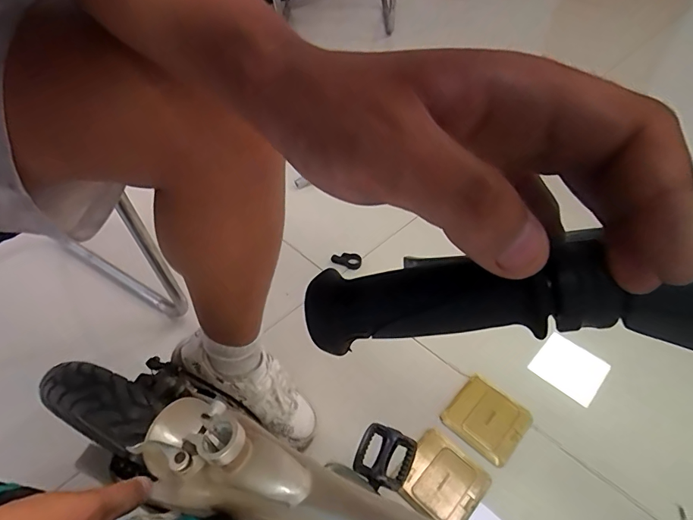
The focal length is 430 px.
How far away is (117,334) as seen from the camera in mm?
1052

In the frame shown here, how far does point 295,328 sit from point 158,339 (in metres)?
0.408

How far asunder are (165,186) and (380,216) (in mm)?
600

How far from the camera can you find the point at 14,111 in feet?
1.075

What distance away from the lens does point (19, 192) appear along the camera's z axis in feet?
1.237

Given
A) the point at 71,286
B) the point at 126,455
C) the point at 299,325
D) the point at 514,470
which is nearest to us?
the point at 126,455

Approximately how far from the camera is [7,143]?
34.7cm

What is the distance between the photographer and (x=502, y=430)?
2.372 ft

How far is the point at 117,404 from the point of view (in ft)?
1.465

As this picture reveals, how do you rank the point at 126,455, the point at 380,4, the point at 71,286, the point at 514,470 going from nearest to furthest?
1. the point at 126,455
2. the point at 514,470
3. the point at 71,286
4. the point at 380,4

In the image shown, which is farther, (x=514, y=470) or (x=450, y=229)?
(x=514, y=470)

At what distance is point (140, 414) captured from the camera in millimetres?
443

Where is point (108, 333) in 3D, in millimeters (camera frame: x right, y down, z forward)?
(-581, 180, 1048)

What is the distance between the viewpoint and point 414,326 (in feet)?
0.599

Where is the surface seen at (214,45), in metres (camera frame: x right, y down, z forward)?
(-0.057, -0.092, 0.185)

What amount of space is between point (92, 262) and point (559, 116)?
103.7 cm

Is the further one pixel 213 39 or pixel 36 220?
pixel 36 220

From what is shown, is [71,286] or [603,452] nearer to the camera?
[603,452]

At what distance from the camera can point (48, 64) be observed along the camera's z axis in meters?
0.304

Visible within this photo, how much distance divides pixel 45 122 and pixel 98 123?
4.6cm

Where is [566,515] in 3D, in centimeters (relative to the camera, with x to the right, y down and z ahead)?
(33.6, 39.1, 65.8)

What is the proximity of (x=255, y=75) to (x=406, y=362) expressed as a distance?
2.380 feet

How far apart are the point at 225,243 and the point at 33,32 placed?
0.660 feet
